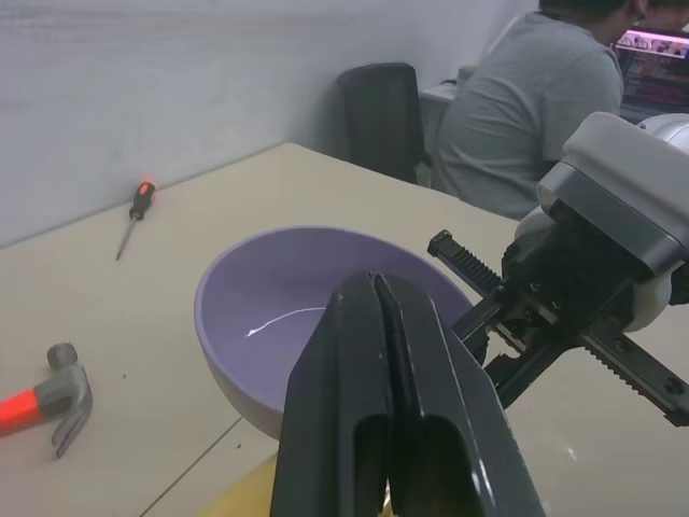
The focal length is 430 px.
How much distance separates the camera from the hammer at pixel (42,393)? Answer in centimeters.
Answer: Approx. 31.4 centimeters
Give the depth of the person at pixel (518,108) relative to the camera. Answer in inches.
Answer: Approx. 33.0 inches
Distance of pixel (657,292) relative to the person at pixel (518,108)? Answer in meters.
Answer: Approx. 0.812 meters
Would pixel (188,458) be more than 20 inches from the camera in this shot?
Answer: Nope
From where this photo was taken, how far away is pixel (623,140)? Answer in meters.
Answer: Approx. 0.115 meters
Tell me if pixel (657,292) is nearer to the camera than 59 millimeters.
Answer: Nope
